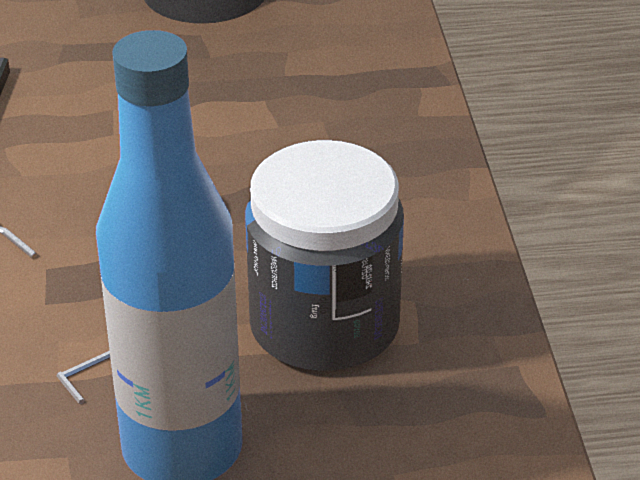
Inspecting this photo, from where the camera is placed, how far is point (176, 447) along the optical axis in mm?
767

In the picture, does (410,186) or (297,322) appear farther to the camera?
(410,186)

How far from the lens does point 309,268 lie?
2.605 ft

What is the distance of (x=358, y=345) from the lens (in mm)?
832

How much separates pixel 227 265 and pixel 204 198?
37 mm

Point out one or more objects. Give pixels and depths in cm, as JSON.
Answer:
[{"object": "jar", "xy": [324, 255], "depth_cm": 79.2}]

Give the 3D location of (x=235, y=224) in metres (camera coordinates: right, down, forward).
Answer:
(-0.049, -0.009, 0.937)

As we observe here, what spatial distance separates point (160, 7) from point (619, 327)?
0.884 m

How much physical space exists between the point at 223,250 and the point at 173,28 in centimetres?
41.6

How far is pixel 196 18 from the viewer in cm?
109.8

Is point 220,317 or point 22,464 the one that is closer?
point 220,317

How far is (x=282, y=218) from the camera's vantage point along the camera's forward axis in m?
0.788

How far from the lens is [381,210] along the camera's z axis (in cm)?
79.3

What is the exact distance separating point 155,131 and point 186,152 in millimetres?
20

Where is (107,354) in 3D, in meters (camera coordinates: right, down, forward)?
(-0.111, 0.060, 0.851)

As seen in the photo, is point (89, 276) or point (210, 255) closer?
point (210, 255)

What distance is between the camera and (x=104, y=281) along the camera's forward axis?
0.722m

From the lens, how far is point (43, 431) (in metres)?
0.814
